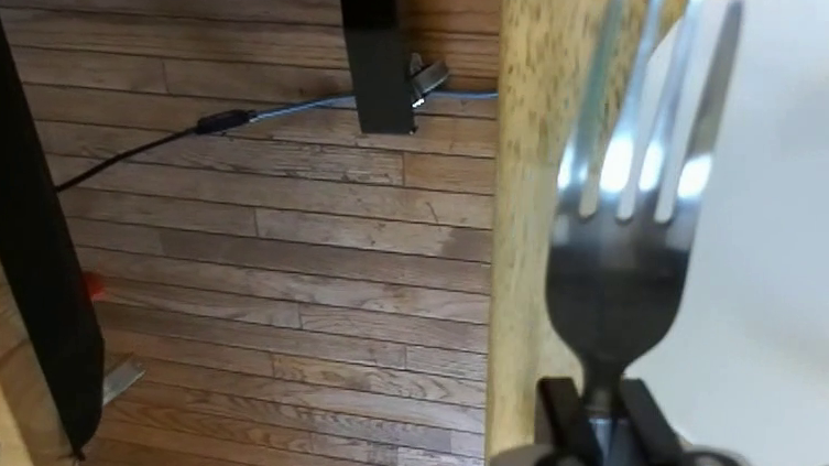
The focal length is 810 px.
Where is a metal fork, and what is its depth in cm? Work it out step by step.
Pixel: (619, 248)
Edge pixels: (557, 183), (697, 214)
Size in pixels = √((697 - 557)² + (214 - 183)²) = 143 px
Actual size ≈ 3.0 cm
Distance = focal length · actual size / size in pixels = 810 · 3.0 / 143 = 17.0 cm
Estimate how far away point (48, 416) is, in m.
0.448
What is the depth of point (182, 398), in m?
1.665
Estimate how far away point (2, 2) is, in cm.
128.3
